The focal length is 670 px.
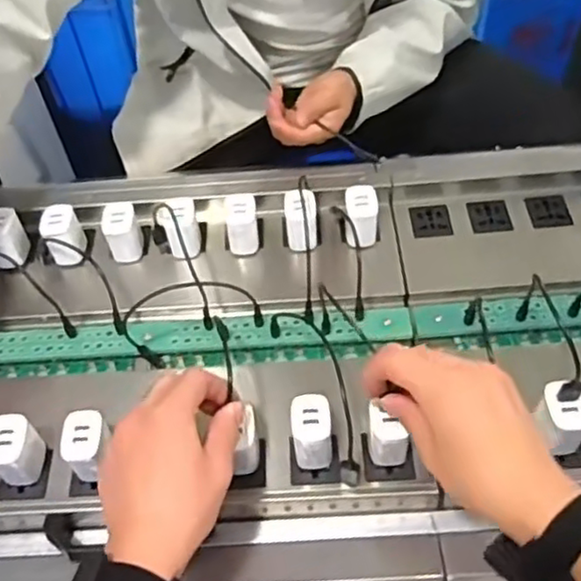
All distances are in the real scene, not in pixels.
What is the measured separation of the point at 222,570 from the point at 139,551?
0.150 metres

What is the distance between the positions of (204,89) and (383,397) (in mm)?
584

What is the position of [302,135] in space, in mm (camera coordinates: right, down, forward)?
(13, -170, 734)

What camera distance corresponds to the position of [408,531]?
0.526m

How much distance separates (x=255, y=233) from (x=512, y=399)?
0.326 meters

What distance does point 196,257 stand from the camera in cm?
67.9

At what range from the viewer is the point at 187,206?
657mm

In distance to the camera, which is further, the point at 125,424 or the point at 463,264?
the point at 463,264

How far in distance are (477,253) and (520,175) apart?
0.114 meters

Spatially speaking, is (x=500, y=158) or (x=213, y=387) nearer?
(x=213, y=387)

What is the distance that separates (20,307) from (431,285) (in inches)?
16.45

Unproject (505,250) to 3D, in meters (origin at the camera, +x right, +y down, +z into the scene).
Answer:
(0.214, -0.039, 0.665)

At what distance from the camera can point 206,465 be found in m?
0.442

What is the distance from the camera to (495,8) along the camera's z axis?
1.611 meters

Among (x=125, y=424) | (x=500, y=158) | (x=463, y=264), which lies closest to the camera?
(x=125, y=424)

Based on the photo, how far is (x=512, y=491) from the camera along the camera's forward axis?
1.337 feet

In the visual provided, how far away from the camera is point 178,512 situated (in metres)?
0.420

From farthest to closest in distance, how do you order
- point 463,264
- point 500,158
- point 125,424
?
point 500,158 → point 463,264 → point 125,424

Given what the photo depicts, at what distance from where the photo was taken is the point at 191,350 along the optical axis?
62.2cm

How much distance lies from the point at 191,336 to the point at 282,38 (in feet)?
1.515

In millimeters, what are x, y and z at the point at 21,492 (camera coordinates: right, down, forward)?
(-218, 164, 539)

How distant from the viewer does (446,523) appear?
52.6 centimetres
